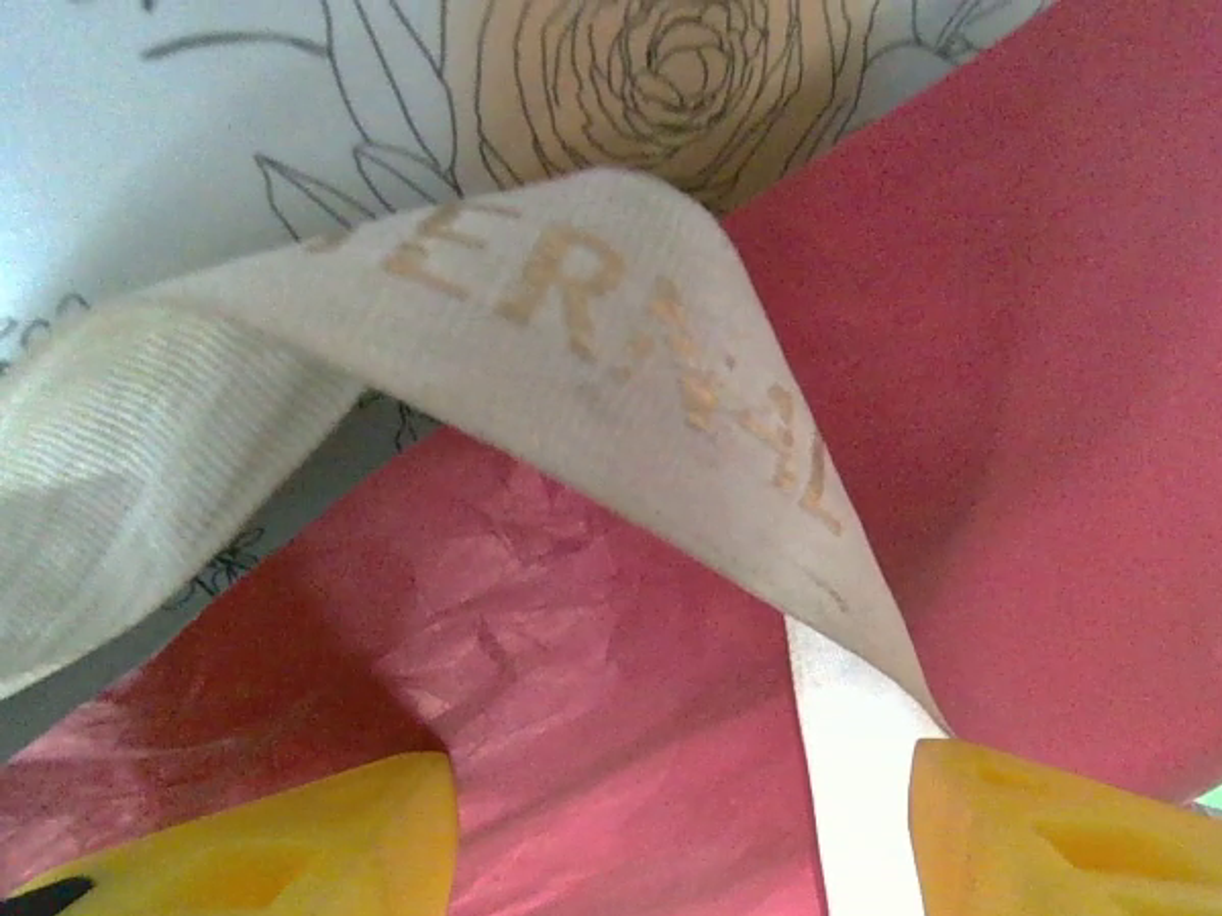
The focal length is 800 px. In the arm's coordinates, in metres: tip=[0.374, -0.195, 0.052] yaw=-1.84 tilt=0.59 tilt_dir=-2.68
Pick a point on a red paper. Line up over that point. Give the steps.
Red paper: pixel (1031, 286)
Going straight down, the gripper lands at: (626, 678)
Offset right in the picture ≈ 0.056 m
Offset up in the picture ≈ 0.037 m
Picture right, in the arm's axes = (cos(yaw), sin(yaw)) = (cos(-1.84), sin(-1.84)) = (-0.266, -0.964)
Picture up, in the arm's axes = (-sin(yaw), cos(yaw)) = (0.964, -0.266)
Move = offset right * picture right + offset up * picture up = 0.056 * (-0.266, -0.964) + 0.037 * (0.964, -0.266) = (0.021, -0.064) m
Target = tip + move = (0.374, -0.195) + (0.021, -0.064) = (0.395, -0.259) m
Length of the move = sqrt(0.021^2 + (-0.064)^2) = 0.067 m
Lined up already (within 0.02 m)? 0.067 >= 0.02, so no
